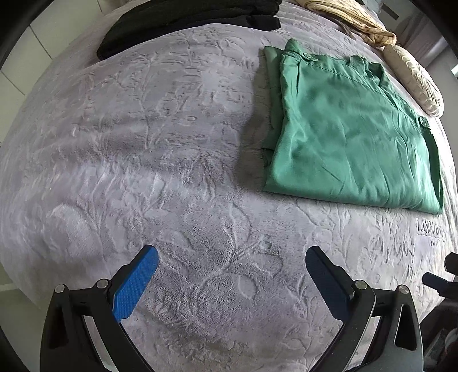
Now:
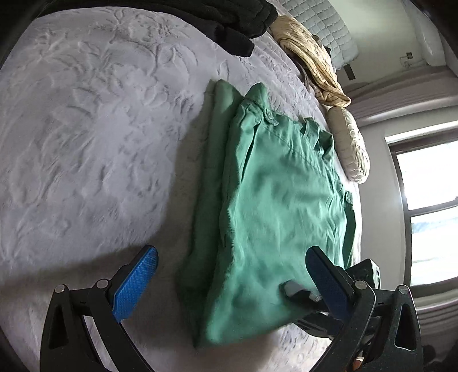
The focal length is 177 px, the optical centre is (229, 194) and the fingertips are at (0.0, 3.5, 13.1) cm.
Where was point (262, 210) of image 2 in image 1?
[320, 110]
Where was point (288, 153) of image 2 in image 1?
[333, 76]
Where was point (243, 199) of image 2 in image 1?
[301, 101]
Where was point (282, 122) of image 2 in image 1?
[320, 58]
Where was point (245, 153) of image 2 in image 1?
[294, 78]
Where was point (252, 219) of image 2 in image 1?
[311, 114]
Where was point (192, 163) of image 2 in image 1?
[262, 89]
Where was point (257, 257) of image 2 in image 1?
[320, 138]
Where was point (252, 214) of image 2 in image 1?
[311, 111]
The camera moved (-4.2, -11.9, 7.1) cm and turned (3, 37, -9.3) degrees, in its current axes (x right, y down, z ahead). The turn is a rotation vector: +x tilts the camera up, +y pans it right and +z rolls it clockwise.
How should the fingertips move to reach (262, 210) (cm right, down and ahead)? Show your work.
Match in image 1: (320, 110)
Lens distortion: too large to triangulate
Depth by eye ≈ 18.9 cm
Right of the camera = (x − centre x) × depth ÷ focal length = (262 − 229) × 18.9 ÷ 177 = 3.5 cm
Down from the camera = (y − centre y) × depth ÷ focal length = (210 − 194) × 18.9 ÷ 177 = 1.7 cm
Offset = (right, down, depth) − fingertips = (3.5, 1.7, 18.9) − (0.0, 3.5, 13.1) = (3.5, -1.8, 5.8) cm
Between the fingers? no
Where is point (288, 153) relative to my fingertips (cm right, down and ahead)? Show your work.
Match in image 1: (333, 76)
Lens distortion: too large to triangulate
Depth by eye ≈ 23.9 cm
Right of the camera ≈ 8.5 cm
Down from the camera ≈ -6.0 cm
Offset = (right, down, depth) − fingertips = (8.5, -6.0, 23.9) − (0.0, 3.5, 13.1) = (8.5, -9.5, 10.8) cm
Between the fingers? no
